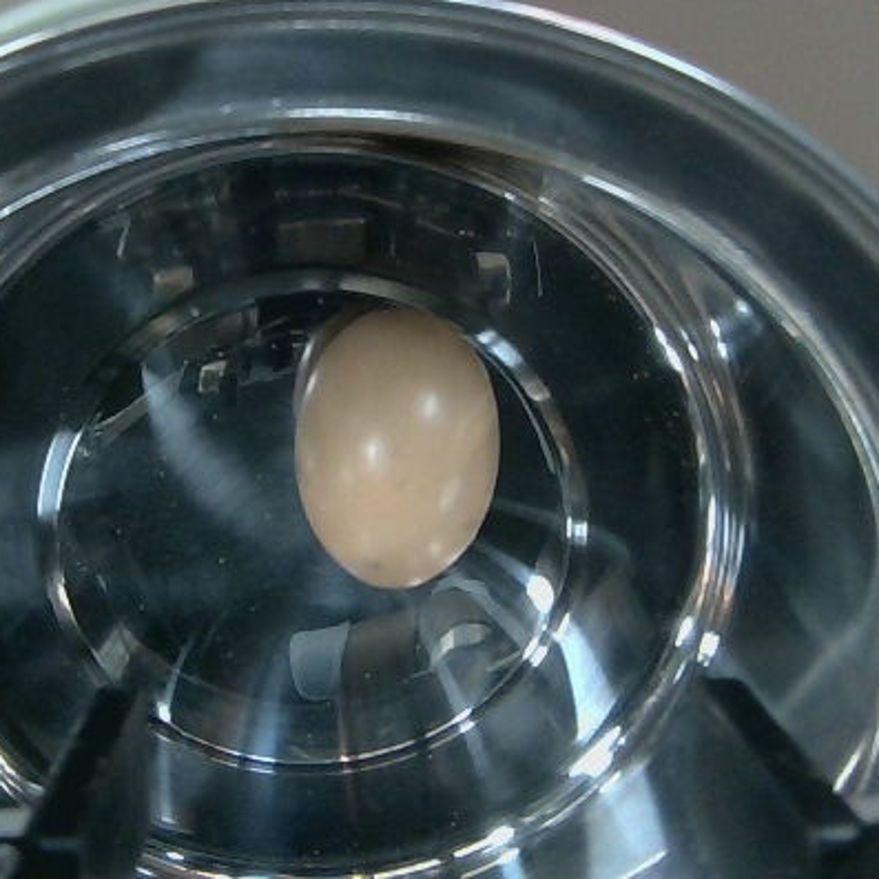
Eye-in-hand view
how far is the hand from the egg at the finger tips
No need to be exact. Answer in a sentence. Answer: From the fingertips, the distance to the egg comes to 0.09 meters.
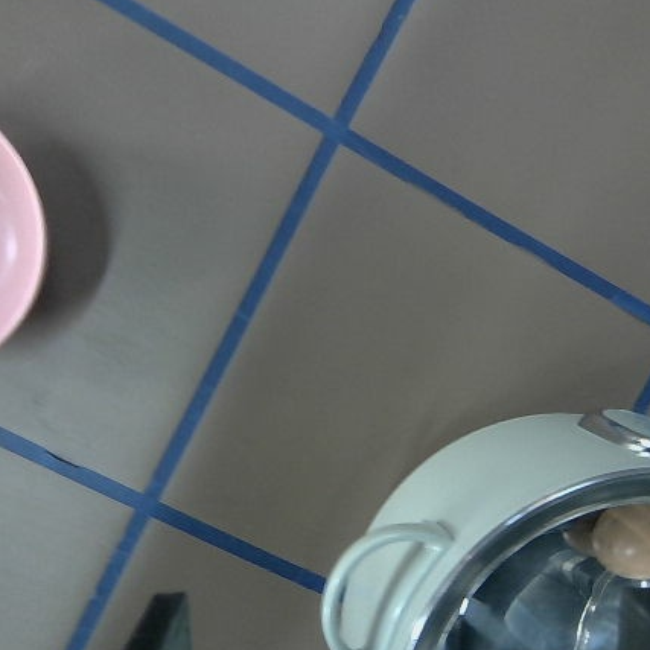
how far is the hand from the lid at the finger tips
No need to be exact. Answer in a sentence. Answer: From the fingertips, the distance to the lid comes to 0.27 meters.
